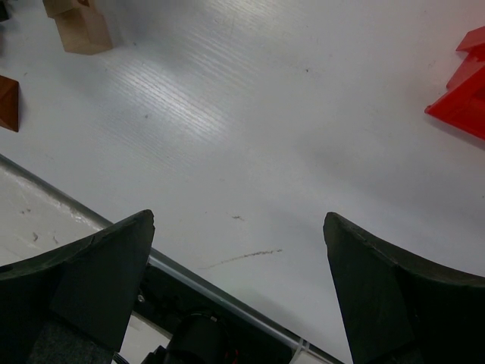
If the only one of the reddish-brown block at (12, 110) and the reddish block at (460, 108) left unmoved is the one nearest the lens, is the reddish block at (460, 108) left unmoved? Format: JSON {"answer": "yes"}
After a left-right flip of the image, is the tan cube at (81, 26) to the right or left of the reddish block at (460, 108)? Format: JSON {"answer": "right"}
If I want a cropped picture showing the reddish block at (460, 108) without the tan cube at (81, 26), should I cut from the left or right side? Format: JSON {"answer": "left"}
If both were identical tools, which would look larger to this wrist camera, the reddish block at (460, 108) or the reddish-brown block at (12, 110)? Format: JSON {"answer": "the reddish block"}
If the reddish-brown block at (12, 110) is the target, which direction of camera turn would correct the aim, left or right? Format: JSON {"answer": "left"}
